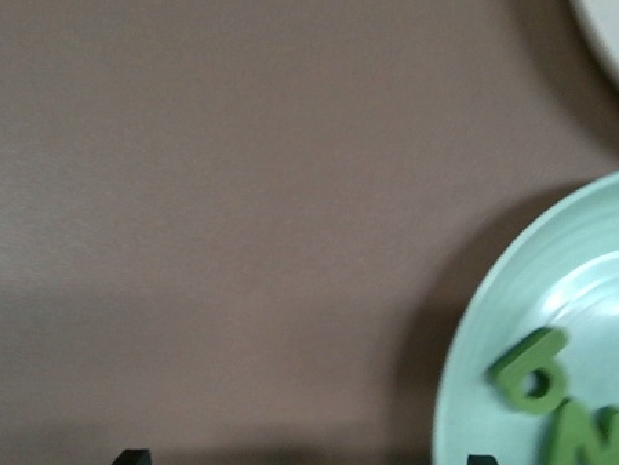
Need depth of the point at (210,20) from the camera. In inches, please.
About 8.2 inches.

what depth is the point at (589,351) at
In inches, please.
Depth: 7.9 inches.

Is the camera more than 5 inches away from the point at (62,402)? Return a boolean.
True

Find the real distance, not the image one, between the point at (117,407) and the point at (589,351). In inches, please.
My estimate is 7.1 inches.

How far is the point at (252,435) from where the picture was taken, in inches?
7.6 inches or so.

